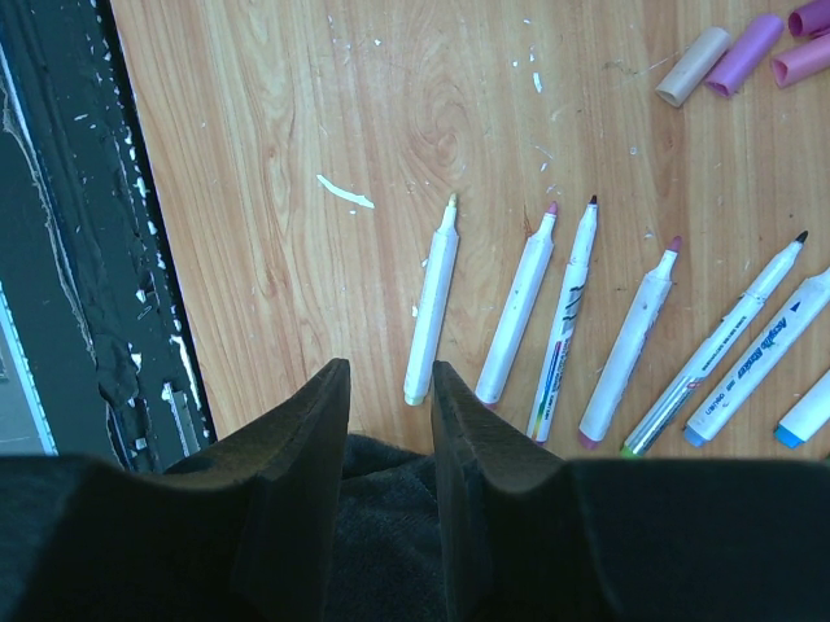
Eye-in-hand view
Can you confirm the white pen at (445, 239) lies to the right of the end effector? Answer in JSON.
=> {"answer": true}
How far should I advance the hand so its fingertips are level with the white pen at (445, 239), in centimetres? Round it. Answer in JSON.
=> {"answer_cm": 11}
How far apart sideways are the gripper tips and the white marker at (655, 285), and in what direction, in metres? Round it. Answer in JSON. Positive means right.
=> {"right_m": 0.12}
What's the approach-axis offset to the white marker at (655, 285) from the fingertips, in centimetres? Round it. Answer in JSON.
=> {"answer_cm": 8}
